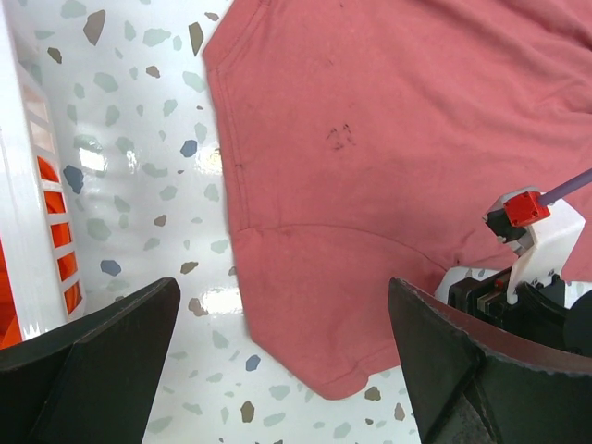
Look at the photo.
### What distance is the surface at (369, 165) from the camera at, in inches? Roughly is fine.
~14 in

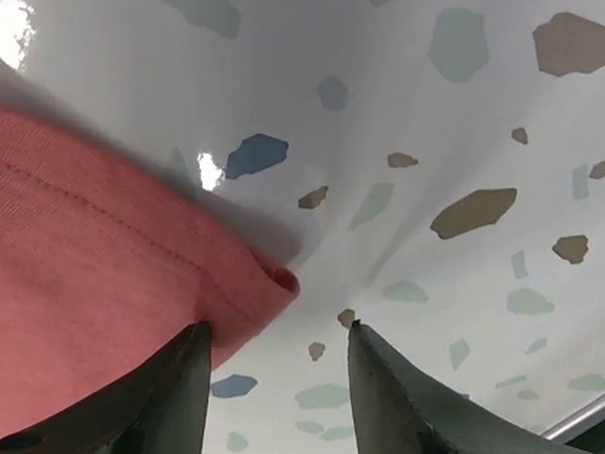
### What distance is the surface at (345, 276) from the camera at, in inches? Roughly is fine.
~6 in

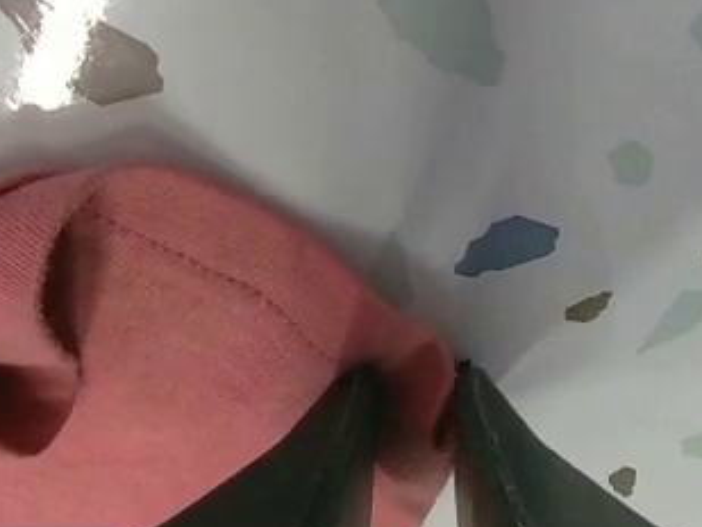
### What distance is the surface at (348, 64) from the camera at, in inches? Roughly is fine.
~4 in

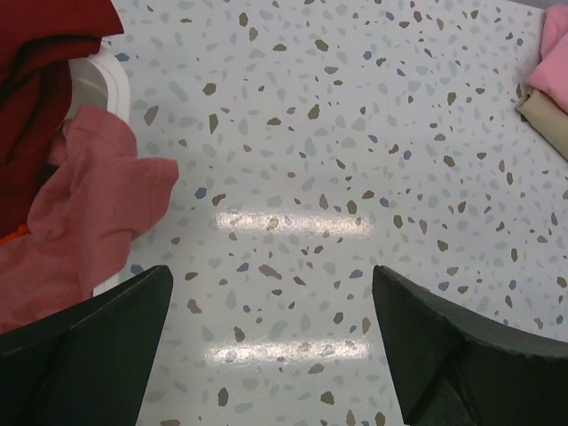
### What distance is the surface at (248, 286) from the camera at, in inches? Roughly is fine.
~16 in

